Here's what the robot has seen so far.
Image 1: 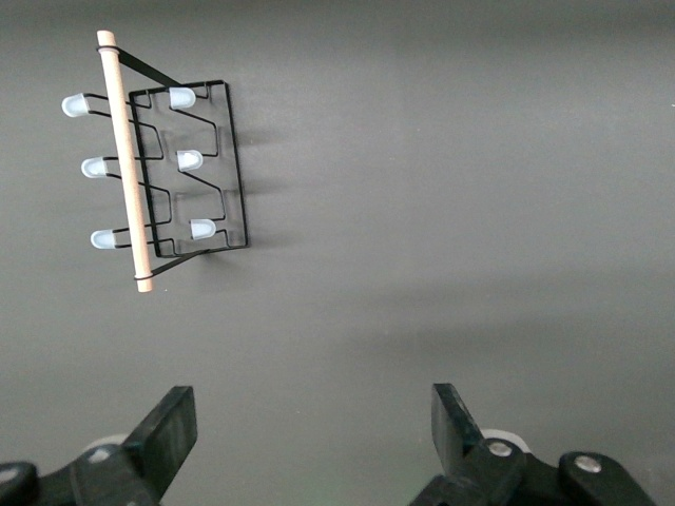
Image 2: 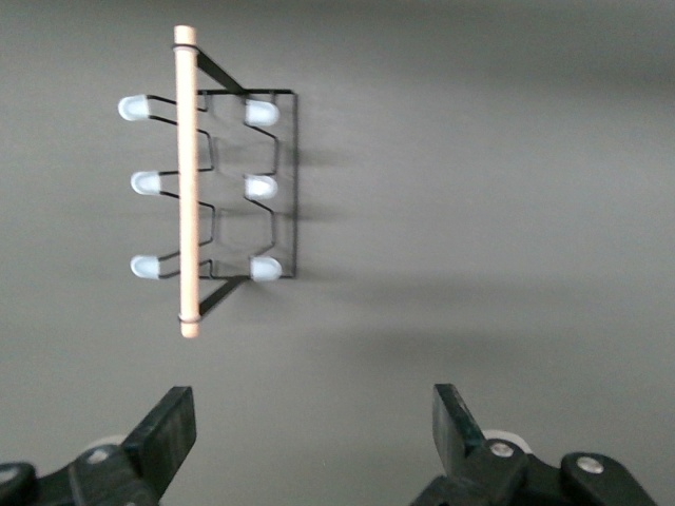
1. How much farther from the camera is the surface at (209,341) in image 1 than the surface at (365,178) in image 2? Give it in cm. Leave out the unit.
10.9
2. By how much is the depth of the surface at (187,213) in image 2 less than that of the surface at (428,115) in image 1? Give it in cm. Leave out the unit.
22.4
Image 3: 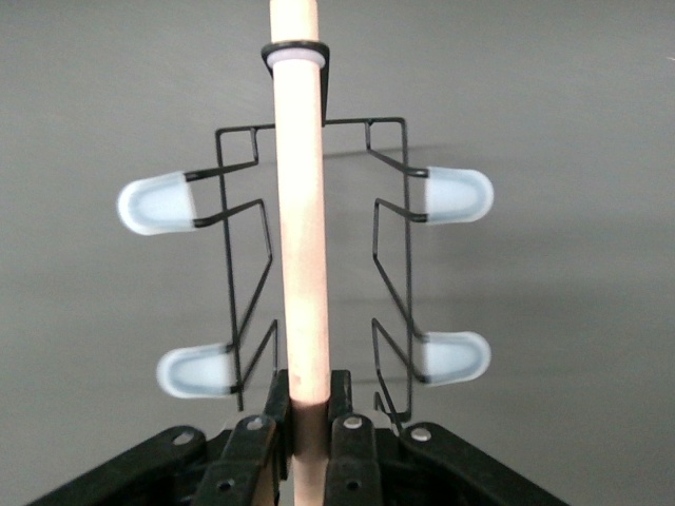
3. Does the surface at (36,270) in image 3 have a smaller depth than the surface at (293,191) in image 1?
Yes
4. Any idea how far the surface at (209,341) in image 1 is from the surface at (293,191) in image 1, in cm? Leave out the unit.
25.7
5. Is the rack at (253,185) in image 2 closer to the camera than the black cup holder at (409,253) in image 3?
Yes
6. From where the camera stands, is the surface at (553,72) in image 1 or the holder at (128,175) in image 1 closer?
holder at (128,175) in image 1
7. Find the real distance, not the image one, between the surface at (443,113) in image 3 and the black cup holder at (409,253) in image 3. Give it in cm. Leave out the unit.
13.6
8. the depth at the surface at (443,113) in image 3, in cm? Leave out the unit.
37.7
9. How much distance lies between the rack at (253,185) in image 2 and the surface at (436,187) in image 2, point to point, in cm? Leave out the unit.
24.4
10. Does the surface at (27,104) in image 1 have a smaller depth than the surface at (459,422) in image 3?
No
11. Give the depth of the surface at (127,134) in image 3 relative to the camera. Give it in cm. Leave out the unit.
40.5
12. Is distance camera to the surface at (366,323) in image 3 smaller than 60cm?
Yes
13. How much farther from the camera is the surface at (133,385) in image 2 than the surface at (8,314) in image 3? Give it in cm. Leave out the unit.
8.5
